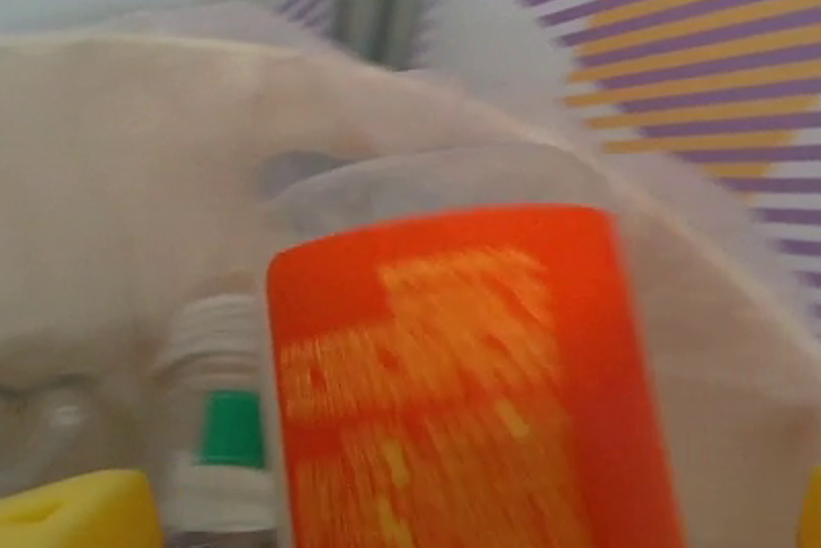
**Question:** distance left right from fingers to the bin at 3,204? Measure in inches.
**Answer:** 4.3 inches left

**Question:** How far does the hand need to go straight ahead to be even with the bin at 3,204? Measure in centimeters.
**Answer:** ~10.0 centimeters

